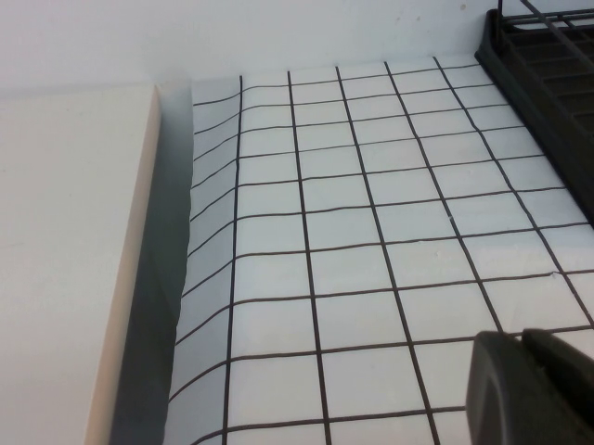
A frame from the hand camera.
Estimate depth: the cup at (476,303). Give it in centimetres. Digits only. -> cup not found
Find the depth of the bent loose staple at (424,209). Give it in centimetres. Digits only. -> not in the image
Is the gridded table at (371,241) less than 30 cm away from where the picture was taken? Reply YES or NO. -> NO
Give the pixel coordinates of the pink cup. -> not visible
